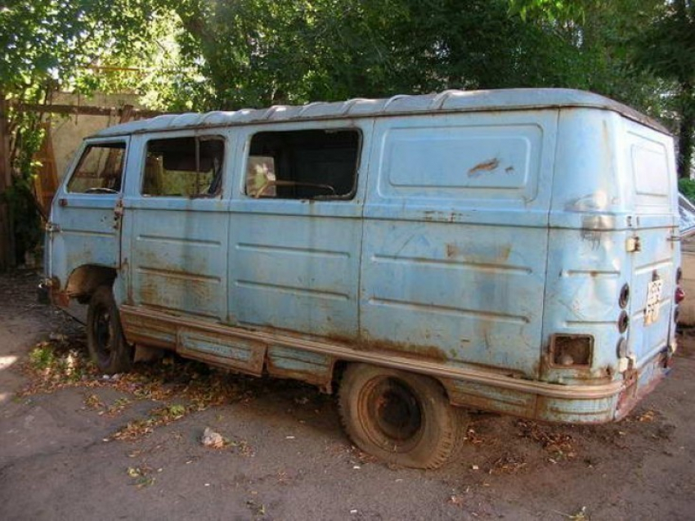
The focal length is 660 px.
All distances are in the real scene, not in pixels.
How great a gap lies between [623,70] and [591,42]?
75.5 inches

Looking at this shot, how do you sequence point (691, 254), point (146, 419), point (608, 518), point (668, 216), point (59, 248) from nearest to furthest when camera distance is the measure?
point (608, 518) → point (668, 216) → point (146, 419) → point (59, 248) → point (691, 254)

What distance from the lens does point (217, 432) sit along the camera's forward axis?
464 cm

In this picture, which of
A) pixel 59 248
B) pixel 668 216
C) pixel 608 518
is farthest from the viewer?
pixel 59 248

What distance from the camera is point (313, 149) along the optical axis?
5.23 m

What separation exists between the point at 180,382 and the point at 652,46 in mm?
6151

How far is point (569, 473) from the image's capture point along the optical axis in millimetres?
4016

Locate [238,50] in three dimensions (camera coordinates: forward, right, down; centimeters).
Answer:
(852, -140, -270)

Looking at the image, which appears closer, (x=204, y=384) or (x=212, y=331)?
(x=212, y=331)

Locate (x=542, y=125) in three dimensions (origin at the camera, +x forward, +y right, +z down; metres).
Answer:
(3.44, 1.01, -0.70)

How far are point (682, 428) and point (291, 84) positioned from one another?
19.7ft

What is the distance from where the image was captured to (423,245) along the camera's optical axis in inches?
149

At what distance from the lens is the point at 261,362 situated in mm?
4574

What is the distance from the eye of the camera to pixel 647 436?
4586 mm

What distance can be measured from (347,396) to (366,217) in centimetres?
116

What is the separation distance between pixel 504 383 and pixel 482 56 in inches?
233

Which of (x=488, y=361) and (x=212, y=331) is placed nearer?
(x=488, y=361)

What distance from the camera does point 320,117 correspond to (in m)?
4.30

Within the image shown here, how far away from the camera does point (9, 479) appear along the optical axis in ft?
13.2

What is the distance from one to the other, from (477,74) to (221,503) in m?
6.54

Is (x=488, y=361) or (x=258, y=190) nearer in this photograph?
(x=488, y=361)

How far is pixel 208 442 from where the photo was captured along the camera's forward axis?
14.5 feet

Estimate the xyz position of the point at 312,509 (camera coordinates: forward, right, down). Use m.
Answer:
(3.61, -0.19, 1.35)
